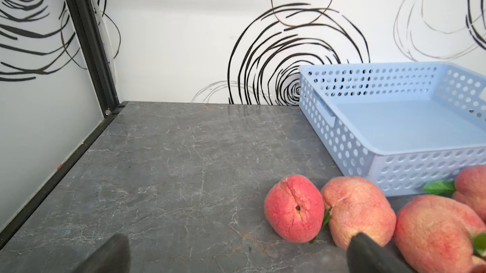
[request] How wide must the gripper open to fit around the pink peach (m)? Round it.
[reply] I'd estimate 0.06 m.
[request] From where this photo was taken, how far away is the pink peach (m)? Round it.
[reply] Estimated at 0.24 m.
